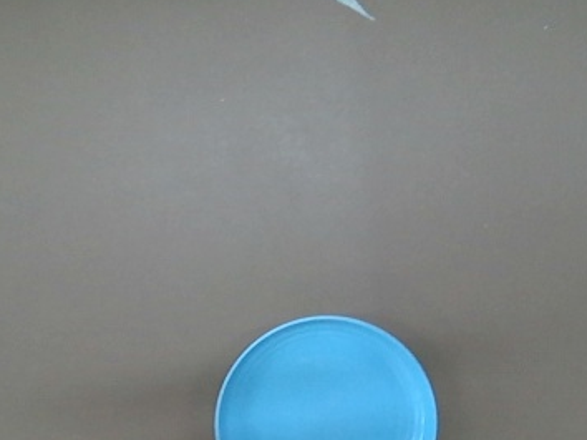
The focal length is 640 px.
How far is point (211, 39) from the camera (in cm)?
55.9
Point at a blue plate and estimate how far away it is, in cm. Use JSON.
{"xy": [325, 422], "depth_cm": 59.2}
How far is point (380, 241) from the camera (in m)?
0.577
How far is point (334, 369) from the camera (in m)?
0.585
